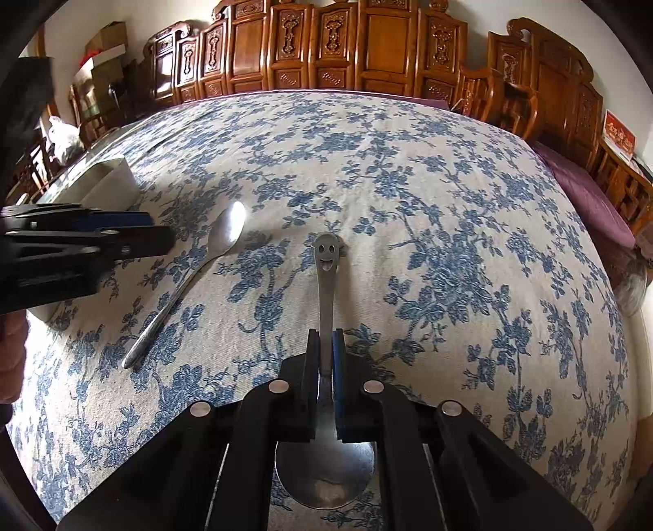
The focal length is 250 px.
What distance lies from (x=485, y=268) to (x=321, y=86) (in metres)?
1.19

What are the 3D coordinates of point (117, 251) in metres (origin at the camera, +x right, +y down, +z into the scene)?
(-0.108, -0.012, 0.097)

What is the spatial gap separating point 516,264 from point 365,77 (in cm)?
111.9

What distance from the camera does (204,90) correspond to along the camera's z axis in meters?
1.06

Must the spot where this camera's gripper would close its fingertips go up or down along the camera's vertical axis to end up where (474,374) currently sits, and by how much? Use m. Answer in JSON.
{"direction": "down", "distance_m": 0.019}

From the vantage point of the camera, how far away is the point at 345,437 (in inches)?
2.62

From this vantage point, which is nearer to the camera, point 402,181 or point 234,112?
point 402,181

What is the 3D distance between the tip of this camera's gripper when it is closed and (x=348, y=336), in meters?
0.01

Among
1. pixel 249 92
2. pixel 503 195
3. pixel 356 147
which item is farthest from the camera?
pixel 249 92

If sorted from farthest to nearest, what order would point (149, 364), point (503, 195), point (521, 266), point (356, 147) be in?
point (356, 147)
point (503, 195)
point (521, 266)
point (149, 364)

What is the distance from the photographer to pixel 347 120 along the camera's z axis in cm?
33.0

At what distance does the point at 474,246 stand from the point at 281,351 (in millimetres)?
159

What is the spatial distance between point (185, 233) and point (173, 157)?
0.21 m

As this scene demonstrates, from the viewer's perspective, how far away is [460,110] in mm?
695

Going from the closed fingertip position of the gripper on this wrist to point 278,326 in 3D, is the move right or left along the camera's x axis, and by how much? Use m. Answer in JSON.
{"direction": "left", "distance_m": 0.027}

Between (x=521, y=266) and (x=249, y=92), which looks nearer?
(x=521, y=266)

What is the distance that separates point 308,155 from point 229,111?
0.32 metres

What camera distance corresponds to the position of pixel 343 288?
0.499ft

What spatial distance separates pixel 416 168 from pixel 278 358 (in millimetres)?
229

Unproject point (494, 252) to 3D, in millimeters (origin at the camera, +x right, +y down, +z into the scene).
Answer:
(136, -19, 168)

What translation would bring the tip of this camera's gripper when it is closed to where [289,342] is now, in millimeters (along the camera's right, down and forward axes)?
(-20, 0, 3)

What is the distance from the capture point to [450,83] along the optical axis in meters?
0.74

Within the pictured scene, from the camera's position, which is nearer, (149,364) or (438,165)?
(149,364)

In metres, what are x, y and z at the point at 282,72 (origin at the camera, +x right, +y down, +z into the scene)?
(-0.211, -1.003, 0.927)

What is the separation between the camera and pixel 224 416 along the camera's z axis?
69 millimetres

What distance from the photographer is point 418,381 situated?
11.6 centimetres

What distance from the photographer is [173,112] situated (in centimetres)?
51.8
